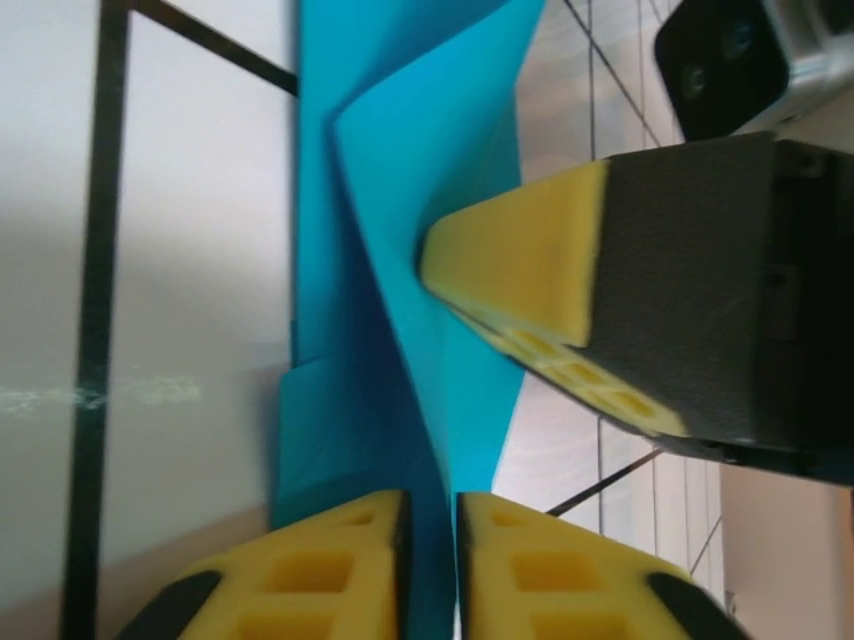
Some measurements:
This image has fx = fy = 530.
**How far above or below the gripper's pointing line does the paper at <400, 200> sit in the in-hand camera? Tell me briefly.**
Estimate: 0.046 meters up.

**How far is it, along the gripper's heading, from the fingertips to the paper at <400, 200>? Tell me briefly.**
Roughly 0.042 meters ahead of the tips.

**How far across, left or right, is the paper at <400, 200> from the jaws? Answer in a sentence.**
It's 0.007 meters to the left.

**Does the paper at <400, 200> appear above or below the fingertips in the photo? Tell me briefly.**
In the photo, the paper at <400, 200> is above the fingertips.

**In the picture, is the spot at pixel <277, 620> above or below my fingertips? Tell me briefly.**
In the picture, the spot at pixel <277, 620> is below the fingertips.

